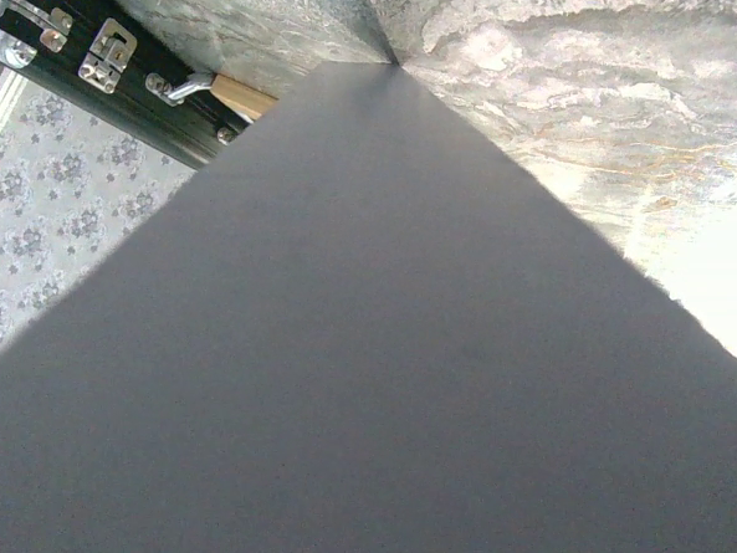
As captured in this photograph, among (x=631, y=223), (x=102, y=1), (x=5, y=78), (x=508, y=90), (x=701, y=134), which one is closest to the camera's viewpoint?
(x=701, y=134)

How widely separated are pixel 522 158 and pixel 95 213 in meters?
0.743

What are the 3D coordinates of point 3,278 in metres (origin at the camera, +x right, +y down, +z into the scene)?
(-0.565, 0.004, 0.746)

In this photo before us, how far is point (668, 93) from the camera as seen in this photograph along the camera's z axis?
116mm

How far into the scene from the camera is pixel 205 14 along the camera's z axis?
0.235 meters

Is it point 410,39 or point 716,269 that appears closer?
point 410,39

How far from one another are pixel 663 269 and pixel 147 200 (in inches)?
28.91

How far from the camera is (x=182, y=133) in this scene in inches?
15.43

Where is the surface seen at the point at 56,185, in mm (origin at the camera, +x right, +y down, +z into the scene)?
(-480, -140, 741)

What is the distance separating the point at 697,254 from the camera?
204mm

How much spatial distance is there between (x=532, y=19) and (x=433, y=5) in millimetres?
29

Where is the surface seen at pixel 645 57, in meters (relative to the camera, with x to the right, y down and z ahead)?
(0.063, -0.049, 0.107)

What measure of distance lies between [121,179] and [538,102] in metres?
0.757

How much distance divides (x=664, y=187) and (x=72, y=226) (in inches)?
32.22

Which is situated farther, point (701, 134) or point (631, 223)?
point (631, 223)

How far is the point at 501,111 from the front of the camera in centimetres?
17.2

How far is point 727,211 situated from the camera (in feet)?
0.509

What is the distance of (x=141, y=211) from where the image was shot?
0.771 metres

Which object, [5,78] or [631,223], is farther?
[5,78]

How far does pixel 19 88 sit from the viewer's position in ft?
2.323

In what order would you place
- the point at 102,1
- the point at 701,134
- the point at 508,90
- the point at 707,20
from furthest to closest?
the point at 102,1, the point at 508,90, the point at 701,134, the point at 707,20

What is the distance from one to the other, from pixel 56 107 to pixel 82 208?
0.153 m

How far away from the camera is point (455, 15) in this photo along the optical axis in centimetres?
13.0
